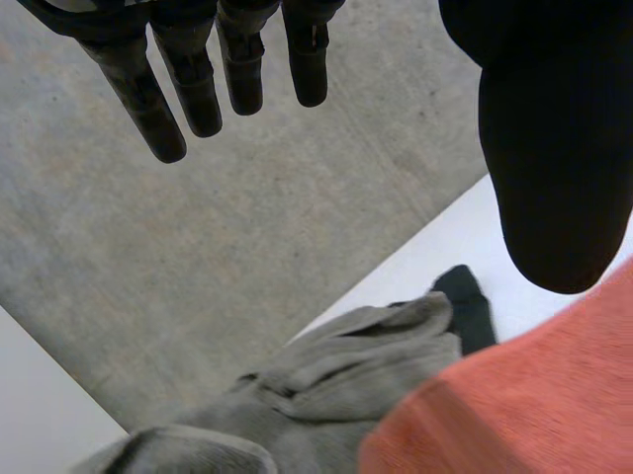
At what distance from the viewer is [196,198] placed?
0.575 m

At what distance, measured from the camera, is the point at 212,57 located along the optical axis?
0.568 metres

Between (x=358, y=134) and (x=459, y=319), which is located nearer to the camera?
(x=459, y=319)

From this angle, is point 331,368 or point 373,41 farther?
point 373,41

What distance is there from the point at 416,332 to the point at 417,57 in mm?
489

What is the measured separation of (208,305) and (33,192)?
28.7 centimetres

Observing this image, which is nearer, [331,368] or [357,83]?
[331,368]

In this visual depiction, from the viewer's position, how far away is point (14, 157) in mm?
524

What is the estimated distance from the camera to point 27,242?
0.533 meters

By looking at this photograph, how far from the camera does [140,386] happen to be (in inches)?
22.64

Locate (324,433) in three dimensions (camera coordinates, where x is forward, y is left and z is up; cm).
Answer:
(28.8, -0.6, -14.4)

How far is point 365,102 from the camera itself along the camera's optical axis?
24.46 inches

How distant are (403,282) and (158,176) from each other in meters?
0.378

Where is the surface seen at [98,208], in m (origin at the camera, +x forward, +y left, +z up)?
(0.549, 0.312, 0.045)

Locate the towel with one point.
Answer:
(525,405)

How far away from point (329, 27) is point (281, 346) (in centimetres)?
50.7

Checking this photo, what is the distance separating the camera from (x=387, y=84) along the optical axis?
627mm

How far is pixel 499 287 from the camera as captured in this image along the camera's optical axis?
1.158ft
